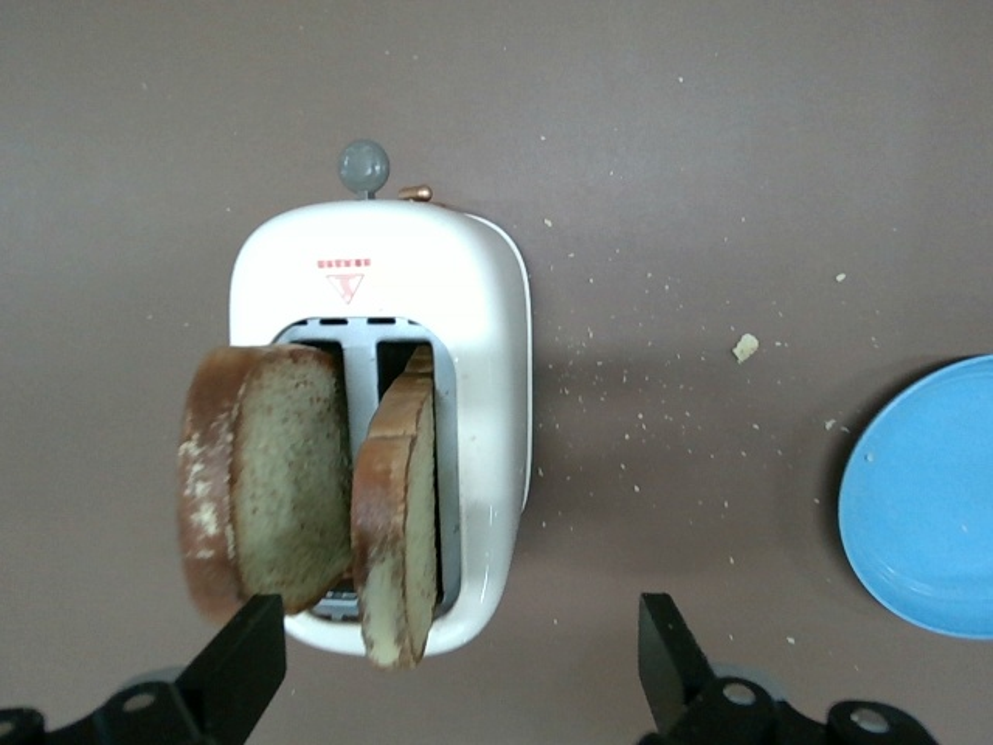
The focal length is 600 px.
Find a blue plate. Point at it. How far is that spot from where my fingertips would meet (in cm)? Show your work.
Where the fingertips would meet: pixel (463, 606), depth ≈ 16.4 cm
Blue plate: pixel (916, 511), depth ≈ 41.5 cm
Forward = object depth − fingertip depth = 41.5 − 16.4 = 25.1 cm
Right of the fingertips ≈ 29.9 cm
Down from the fingertips ≈ 3.0 cm
Total distance = √(forward² + right² + down²) = √(25.1² + 29.9² + 3.0²) = 39.2 cm
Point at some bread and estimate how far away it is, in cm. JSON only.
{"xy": [394, 567], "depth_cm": 20.8}
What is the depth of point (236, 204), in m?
0.424
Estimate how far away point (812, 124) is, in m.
0.380
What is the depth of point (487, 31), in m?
0.387
